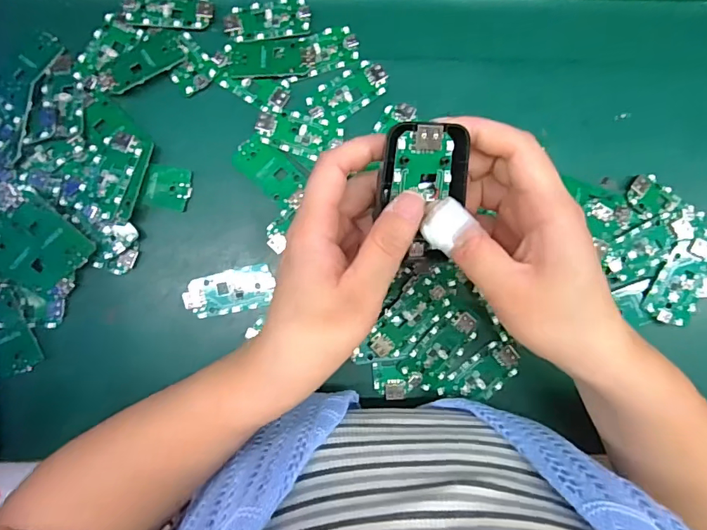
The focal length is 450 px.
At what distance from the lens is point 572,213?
0.200 m

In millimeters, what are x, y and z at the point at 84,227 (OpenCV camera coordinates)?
(-193, -27, 314)

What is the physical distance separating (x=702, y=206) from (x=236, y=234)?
0.356 metres

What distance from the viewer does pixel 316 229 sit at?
20.6 cm

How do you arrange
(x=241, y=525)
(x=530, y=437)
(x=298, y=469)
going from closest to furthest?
(x=241, y=525), (x=298, y=469), (x=530, y=437)

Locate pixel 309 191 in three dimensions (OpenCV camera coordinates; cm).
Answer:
(-2.1, -3.5, 21.1)

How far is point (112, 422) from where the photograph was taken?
25.8 centimetres

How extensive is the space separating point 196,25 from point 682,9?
1.319 feet

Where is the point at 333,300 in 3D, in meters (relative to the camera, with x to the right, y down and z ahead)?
(-0.009, 0.015, 0.199)

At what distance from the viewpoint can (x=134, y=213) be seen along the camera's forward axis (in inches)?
12.45

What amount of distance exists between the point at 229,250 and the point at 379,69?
0.176 meters

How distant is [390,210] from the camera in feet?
0.686

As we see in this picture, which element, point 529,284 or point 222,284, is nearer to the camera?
point 529,284

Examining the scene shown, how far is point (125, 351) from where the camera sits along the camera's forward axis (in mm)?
320

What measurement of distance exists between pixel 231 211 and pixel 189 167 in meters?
0.046

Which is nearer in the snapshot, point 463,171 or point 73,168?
point 463,171

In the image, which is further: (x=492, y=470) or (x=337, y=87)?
(x=337, y=87)

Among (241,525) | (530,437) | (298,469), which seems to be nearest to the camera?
(241,525)

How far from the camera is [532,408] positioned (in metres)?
0.331

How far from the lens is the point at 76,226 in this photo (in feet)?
1.021

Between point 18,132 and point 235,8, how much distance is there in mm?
180

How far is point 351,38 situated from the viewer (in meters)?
0.333

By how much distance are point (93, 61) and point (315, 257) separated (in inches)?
10.12
